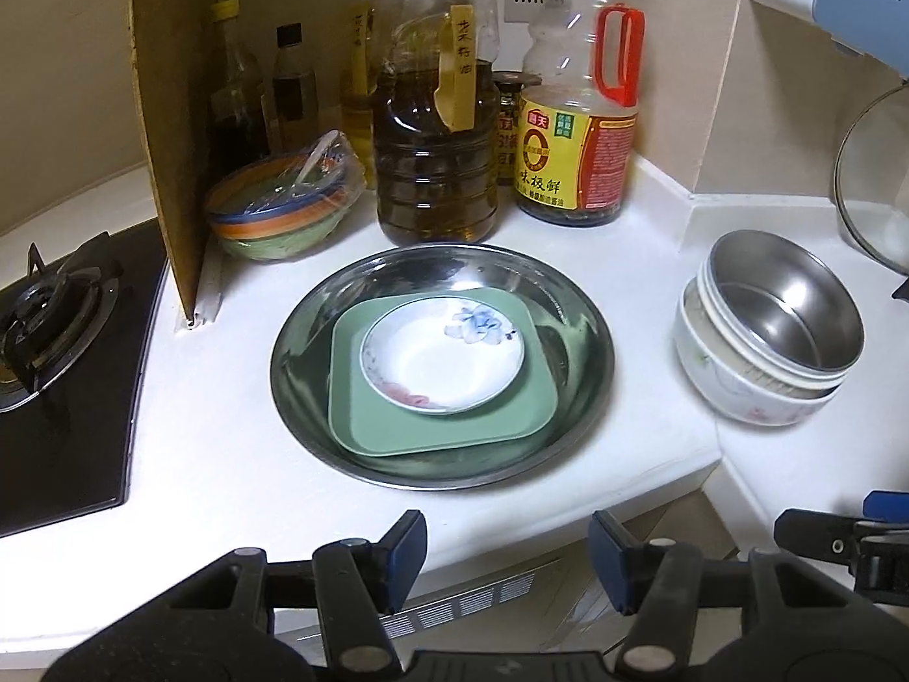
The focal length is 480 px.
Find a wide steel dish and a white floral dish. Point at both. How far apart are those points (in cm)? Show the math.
Wide steel dish: at (576, 341), depth ≈ 30.9 cm
White floral dish: at (438, 355), depth ≈ 32.1 cm
Gap across the image ≈ 9.1 cm
Depth gap = 32.1 − 30.9 = 1.2 cm
Distance = √(gap across the image² + depth gap²) = √(9.1² + 1.2²) = 9.2 cm
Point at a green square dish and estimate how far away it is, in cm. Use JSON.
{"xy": [370, 426], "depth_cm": 28.3}
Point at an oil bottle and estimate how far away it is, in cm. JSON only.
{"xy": [435, 100], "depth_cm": 31.5}
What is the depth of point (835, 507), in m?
0.265
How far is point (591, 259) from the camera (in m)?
0.417
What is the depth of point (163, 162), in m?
0.252
